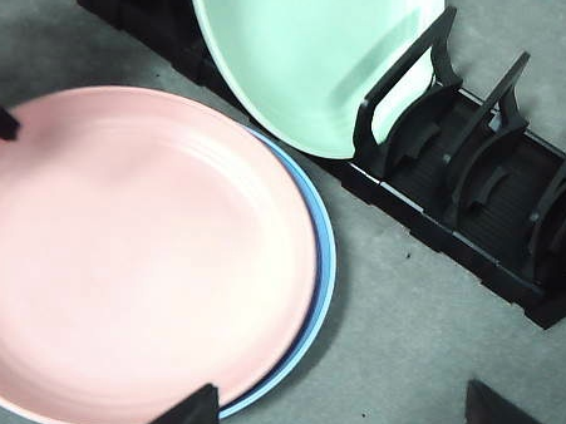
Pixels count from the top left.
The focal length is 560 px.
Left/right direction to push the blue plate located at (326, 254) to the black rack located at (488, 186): right.
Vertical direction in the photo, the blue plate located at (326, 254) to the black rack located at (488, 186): up.
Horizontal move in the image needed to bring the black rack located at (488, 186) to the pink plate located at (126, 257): left.
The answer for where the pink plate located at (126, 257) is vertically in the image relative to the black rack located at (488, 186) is down.
